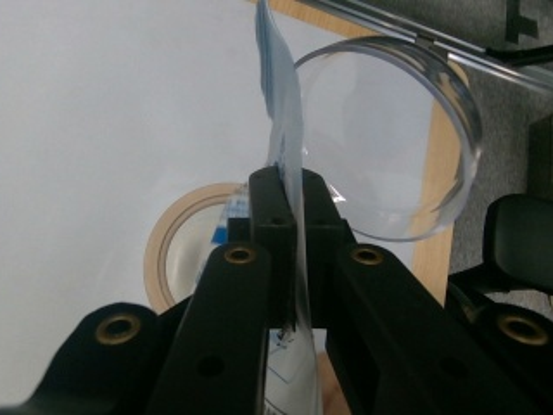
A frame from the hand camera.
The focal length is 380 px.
Q: distance between the tan tape roll at x=173, y=227 and the spot at pixel x=130, y=25, in centimetres? Roughly is fine.
They're about 21 centimeters apart.

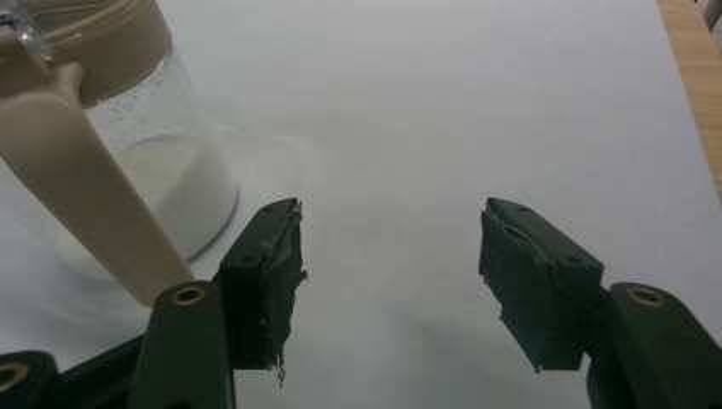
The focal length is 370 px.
Q: distance between the jar at x=171, y=162 and the spot at pixel x=433, y=314, in centimetres? Roughly is fine.
They're about 11 centimeters apart.

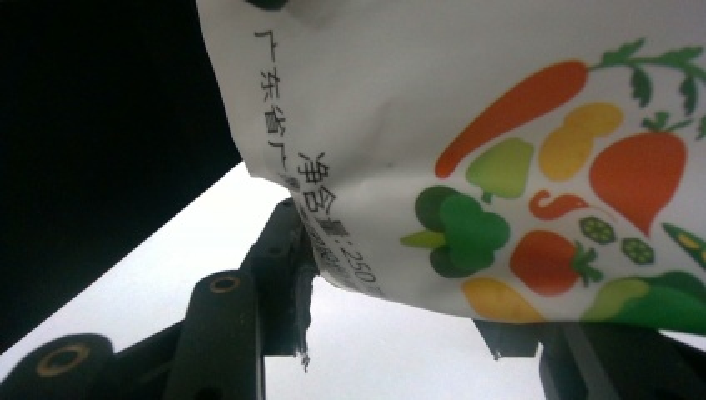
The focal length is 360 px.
Q: distance between the spot at pixel x=170, y=254 and the spot at pixel x=465, y=340, in centimetres? Roughly is fine.
They're about 30 centimeters apart.

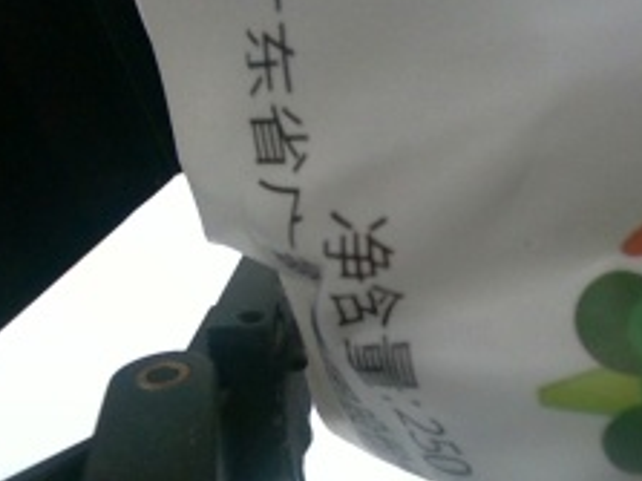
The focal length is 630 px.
Q: distance between the spot at pixel x=12, y=442 and the spot at pixel x=38, y=99, in centimetres? Roughly is fine.
They're about 88 centimeters apart.

